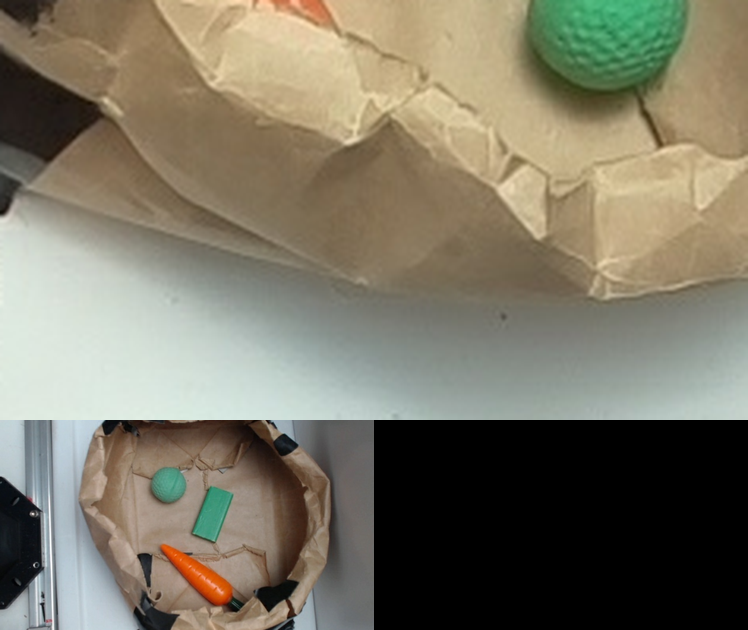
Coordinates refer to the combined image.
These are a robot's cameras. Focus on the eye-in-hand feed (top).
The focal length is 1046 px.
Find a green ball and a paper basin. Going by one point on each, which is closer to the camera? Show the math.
Green ball: pixel (604, 17), depth ≈ 25.5 cm
Paper basin: pixel (360, 134), depth ≈ 17.6 cm
Comparison: 17.6 < 25.5
Answer: paper basin
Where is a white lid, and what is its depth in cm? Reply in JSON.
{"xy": [392, 402], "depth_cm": 28.3}
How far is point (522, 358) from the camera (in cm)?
28.2
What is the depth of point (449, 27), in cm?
29.3
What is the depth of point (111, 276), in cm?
28.9
